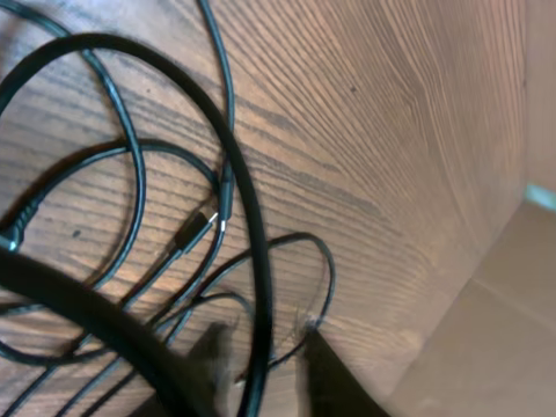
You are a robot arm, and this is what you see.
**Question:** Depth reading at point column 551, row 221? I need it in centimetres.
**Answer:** ~79.1 cm.

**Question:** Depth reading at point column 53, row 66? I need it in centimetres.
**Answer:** ~13.7 cm.

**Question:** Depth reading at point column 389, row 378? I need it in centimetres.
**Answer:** ~76.0 cm.

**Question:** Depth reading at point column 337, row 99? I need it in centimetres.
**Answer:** ~25.5 cm.

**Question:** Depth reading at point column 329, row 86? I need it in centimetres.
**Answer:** ~24.4 cm.

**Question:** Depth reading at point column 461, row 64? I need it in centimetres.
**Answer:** ~35.1 cm.

